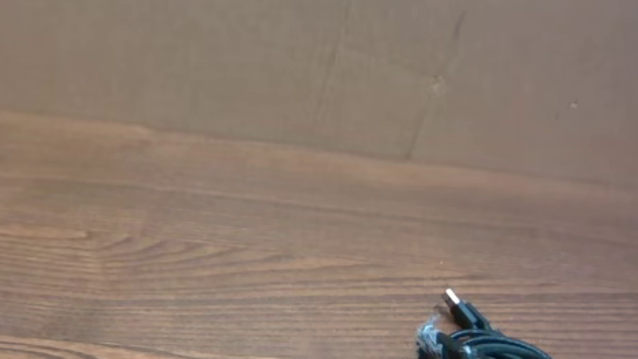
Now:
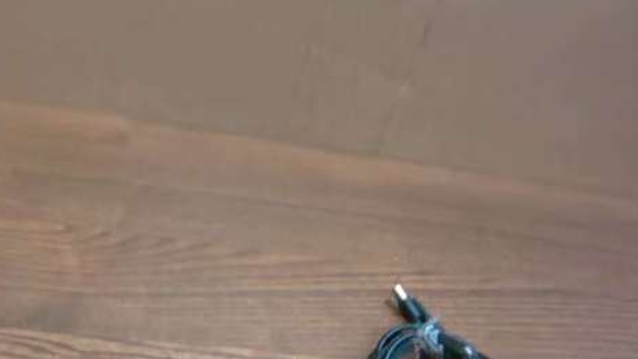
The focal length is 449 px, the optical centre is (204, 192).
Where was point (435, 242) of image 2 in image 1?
[482, 245]
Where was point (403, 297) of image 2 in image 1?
[456, 302]
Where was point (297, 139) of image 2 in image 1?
[325, 144]
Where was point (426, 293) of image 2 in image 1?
[479, 298]
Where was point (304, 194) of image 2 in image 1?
[336, 198]
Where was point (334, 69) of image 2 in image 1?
[361, 69]
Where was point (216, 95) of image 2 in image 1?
[239, 101]
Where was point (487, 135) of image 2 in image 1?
[527, 134]
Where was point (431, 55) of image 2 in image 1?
[463, 51]
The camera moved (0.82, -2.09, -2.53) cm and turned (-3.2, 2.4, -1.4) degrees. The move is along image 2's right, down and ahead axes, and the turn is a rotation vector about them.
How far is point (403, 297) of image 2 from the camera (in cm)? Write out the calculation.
Same point in image 1: (456, 302)
Lens distortion: small
Without the rotation = (456, 302) rotated by (3.2, -2.4, 1.4) degrees = (427, 279)
Parallax in x = 427 - 403 = 24 px
Pixels from centre = 427 - 204 = 223 px
Depth = (focal length * move right - pixels from centre * move ahead) / parallax = (449 * 0.82 - 223 * (-2.53)) / 24 = (368.18 - (-564.19)) / 24 = 932.37 / 24 = 38.8 cm
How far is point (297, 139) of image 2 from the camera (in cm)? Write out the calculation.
Same point in image 1: (325, 144)
Lens distortion: small
Without the rotation = (325, 144) rotated by (3.2, -2.4, 1.4) degrees = (307, 122)
Parallax in y = 122 - 139 = -17 px
Pixels from centre = 122 - 192 = -70 px
Depth = (focal length * move down - pixels from centre * move ahead) / parallax = (449 * (-2.09) - (-70) * (-2.53)) / (-17) = (-938.41 - 177.1) / (-17) = -1115.51 / (-17) = 65.6 cm
